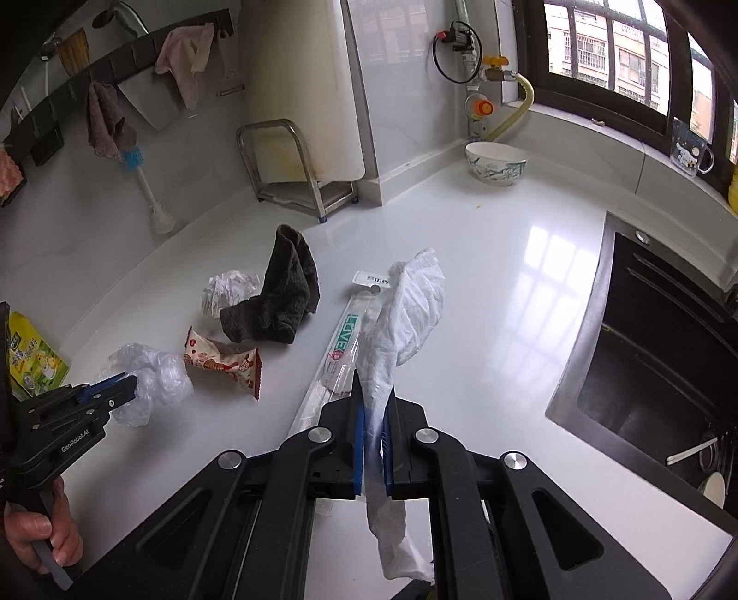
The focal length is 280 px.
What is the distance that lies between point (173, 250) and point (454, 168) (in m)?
0.571

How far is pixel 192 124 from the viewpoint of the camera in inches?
13.34

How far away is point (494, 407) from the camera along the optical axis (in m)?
0.202

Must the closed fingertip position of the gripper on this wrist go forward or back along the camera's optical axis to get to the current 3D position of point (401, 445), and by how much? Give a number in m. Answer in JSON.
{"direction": "back", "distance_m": 0.055}

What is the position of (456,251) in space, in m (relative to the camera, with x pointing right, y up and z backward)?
(0.104, 0.076, -0.328)

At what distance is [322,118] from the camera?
28.2 cm

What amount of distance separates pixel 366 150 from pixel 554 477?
0.452 meters

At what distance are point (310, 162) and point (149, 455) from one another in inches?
15.95

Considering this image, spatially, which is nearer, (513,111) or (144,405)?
(144,405)

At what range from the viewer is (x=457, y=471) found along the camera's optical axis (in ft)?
0.197

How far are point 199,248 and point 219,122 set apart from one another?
9.48 inches

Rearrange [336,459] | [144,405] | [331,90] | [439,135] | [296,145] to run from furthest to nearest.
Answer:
[439,135], [296,145], [331,90], [144,405], [336,459]

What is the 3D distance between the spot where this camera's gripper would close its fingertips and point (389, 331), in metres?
0.037

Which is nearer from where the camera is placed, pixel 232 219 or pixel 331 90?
pixel 331 90

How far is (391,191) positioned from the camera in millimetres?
421

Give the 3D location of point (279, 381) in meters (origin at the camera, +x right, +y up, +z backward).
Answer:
(-0.083, -0.061, -0.245)

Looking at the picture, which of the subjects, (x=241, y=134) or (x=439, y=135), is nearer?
(x=241, y=134)

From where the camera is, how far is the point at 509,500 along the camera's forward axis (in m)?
0.051

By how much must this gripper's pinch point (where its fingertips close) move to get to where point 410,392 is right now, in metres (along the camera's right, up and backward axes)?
(0.031, -0.026, -0.093)

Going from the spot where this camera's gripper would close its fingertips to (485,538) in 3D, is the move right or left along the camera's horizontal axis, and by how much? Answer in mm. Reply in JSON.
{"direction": "right", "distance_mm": 21}

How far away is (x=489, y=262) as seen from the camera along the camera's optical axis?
0.309m

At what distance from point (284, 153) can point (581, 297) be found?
0.447 meters

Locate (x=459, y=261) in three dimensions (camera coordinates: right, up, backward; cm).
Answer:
(10.4, 6.2, -31.6)

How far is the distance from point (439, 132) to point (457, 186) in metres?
0.132

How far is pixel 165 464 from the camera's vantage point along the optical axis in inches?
7.64

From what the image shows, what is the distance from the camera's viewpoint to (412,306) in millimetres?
119

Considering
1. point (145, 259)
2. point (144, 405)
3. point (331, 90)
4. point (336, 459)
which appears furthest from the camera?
point (145, 259)
